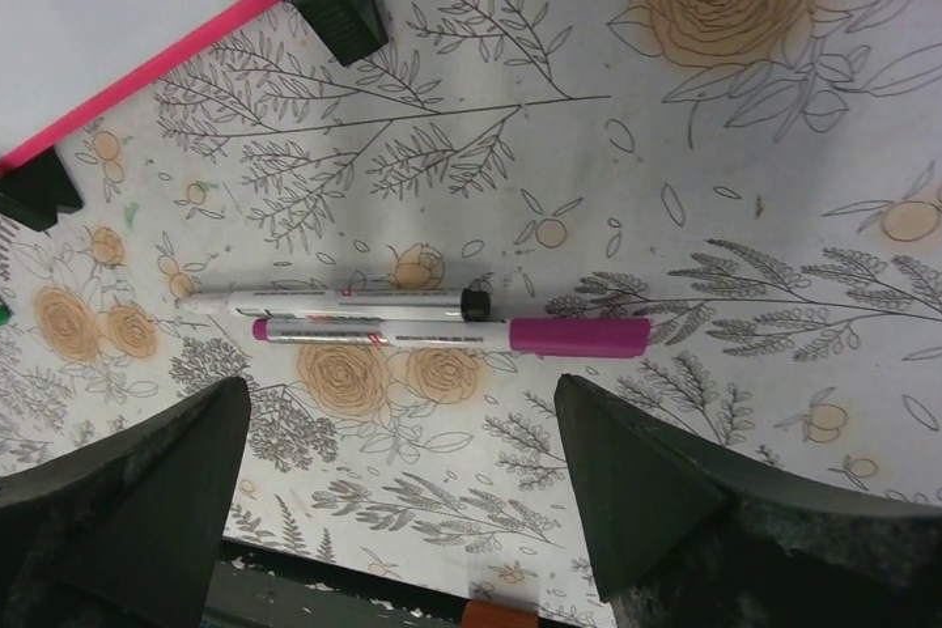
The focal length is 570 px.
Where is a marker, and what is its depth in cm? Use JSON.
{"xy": [547, 336], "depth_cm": 18.0}
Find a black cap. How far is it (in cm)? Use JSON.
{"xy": [474, 300], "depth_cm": 18.5}
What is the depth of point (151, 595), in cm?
9.4
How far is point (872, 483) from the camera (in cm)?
17.1
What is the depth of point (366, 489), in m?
0.245
